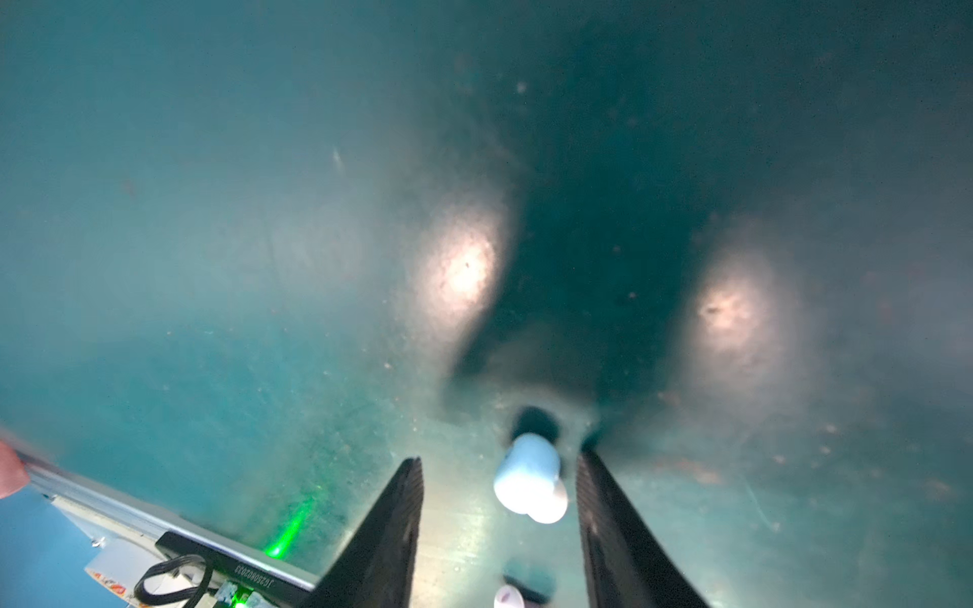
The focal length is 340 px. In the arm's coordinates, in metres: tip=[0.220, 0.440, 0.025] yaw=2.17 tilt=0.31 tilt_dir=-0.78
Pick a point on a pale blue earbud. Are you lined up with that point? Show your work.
Pale blue earbud: at (529, 477)
Going straight down, the gripper lands at: (492, 470)
Gap right in the image ≈ 0.011 m
Gap up in the image ≈ 0.008 m (measured parallel to the ground, though from here the point appears below the landing spot)
Image right, in the arm's axes = (cos(yaw), sin(yaw)) = (cos(2.17), sin(2.17)) = (-0.564, 0.826)
Image up, in the arm's axes = (-sin(yaw), cos(yaw)) = (-0.826, -0.564)
Move = gap right × image right + gap up × image up = 0.011 × (-0.564, 0.826) + 0.008 × (-0.826, -0.564) = (-0.013, 0.005) m
Target = tip + move = (0.220, 0.440) + (-0.013, 0.005) = (0.207, 0.445) m
Length of the move = √((-0.013)² + 0.005²) = 0.014 m
Lined up (within 0.02 m)? 0.014 < 0.02, so yes
